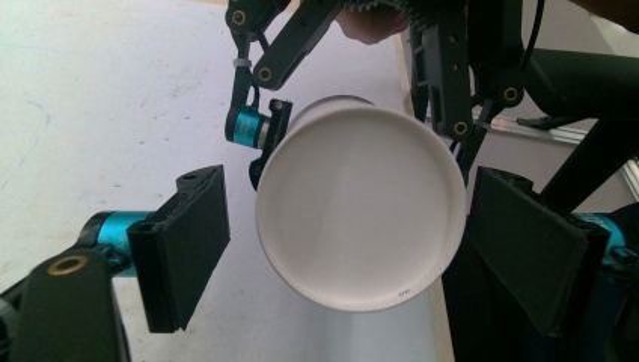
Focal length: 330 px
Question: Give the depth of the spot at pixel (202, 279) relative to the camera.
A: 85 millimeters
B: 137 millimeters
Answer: A: 85 millimeters

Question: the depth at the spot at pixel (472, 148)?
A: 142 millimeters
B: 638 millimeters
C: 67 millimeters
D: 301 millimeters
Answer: A: 142 millimeters

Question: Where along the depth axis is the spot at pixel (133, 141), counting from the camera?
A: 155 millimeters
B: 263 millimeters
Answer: B: 263 millimeters

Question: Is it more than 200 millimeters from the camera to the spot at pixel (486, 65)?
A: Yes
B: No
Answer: B: No

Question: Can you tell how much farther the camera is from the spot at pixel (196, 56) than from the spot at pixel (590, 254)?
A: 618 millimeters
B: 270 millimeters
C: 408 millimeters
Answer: B: 270 millimeters

